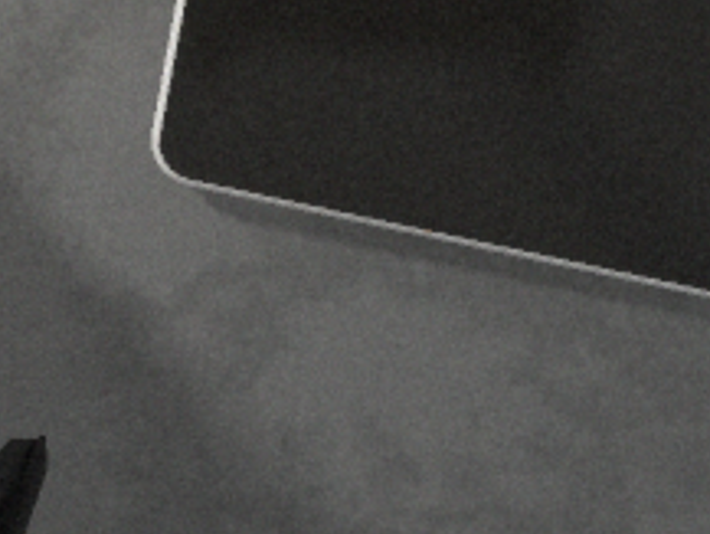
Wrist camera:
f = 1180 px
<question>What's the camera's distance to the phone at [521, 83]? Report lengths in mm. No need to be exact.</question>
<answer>259</answer>
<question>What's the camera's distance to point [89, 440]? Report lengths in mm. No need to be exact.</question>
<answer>299</answer>
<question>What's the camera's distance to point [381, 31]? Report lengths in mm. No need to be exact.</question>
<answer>254</answer>
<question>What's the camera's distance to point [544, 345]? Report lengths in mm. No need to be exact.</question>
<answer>291</answer>
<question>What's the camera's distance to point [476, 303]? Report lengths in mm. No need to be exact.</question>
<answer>287</answer>
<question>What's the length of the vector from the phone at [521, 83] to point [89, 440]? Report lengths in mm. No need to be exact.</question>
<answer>139</answer>
